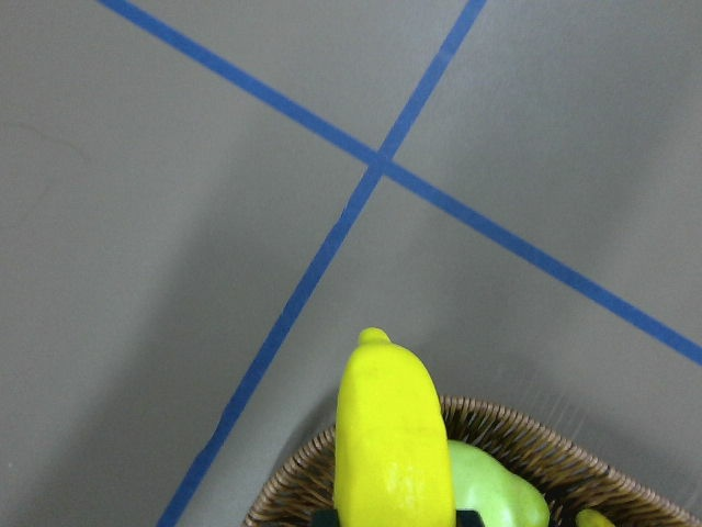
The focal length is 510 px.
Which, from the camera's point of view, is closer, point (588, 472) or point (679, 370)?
point (588, 472)

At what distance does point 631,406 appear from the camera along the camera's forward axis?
330mm

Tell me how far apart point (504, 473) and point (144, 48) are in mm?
346

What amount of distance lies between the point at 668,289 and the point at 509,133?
147 millimetres

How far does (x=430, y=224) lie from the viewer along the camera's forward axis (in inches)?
13.13

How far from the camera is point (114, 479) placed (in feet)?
1.06

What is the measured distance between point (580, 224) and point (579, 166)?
0.128ft

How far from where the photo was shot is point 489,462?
27.8 cm

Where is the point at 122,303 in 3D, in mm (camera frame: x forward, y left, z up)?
(329, 149, -27)

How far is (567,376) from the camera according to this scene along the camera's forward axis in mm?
330

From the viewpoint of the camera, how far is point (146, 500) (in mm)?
323

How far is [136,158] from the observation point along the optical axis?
0.33 meters

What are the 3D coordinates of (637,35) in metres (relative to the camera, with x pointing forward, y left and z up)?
(0.341, -0.194, 0.153)

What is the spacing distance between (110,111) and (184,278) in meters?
0.12

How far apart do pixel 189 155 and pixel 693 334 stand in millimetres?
353

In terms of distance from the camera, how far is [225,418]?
0.33 m

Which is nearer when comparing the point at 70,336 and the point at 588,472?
the point at 588,472

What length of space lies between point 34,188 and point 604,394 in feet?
1.30

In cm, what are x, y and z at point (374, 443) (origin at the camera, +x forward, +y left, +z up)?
(15.7, -0.7, -5.6)

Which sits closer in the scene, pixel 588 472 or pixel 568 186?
pixel 588 472

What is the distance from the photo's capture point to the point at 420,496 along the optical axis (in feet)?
0.48
